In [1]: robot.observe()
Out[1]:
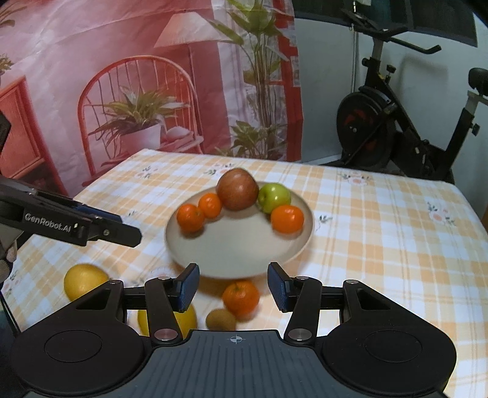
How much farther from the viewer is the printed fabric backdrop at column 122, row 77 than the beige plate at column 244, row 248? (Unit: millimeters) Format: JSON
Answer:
{"estimate_mm": 266}
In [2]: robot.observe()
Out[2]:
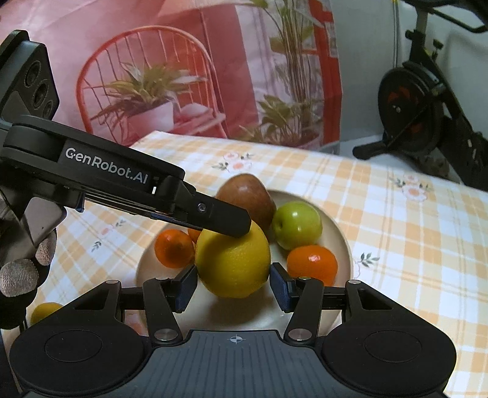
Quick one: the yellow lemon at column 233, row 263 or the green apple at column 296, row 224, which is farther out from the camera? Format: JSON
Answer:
{"estimate": "green apple"}
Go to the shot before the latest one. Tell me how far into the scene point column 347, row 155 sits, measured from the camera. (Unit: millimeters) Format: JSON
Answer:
{"estimate_mm": 1312}
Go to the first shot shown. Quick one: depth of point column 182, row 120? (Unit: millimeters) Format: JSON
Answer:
{"estimate_mm": 737}
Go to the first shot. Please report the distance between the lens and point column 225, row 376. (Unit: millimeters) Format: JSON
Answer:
{"estimate_mm": 43}
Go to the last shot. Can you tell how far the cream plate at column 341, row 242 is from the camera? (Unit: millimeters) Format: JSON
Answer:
{"estimate_mm": 182}
